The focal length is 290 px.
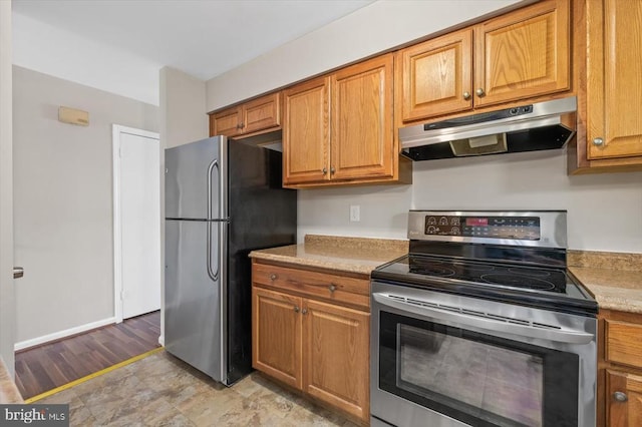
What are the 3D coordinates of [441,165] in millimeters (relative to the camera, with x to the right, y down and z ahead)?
(780, -307, 1863)

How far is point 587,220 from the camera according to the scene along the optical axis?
147 cm

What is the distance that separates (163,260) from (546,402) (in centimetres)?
264

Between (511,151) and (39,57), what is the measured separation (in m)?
3.54

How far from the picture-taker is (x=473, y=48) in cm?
150

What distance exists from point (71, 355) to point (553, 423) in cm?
324

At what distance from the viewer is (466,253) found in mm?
1657

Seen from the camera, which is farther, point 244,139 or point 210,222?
point 244,139

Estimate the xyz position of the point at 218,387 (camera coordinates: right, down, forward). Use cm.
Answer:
(-70, 118, 196)

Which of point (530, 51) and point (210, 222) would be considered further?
point (210, 222)

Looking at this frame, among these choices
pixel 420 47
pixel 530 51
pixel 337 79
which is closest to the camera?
pixel 530 51

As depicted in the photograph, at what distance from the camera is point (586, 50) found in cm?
125

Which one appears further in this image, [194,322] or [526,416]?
[194,322]

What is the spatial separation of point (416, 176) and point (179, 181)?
5.69 feet

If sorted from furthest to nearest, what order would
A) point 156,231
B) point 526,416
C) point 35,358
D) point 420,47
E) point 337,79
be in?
point 156,231 → point 35,358 → point 337,79 → point 420,47 → point 526,416

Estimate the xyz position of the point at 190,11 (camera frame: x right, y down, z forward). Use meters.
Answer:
(-0.83, -1.29, 1.84)

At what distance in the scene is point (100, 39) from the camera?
2115mm

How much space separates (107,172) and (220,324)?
2.22m

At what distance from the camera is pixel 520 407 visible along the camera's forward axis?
1103 mm

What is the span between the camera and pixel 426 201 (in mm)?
1915

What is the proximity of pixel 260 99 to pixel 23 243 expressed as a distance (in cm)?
239

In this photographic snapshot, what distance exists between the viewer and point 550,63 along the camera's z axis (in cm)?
133

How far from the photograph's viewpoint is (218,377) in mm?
1930
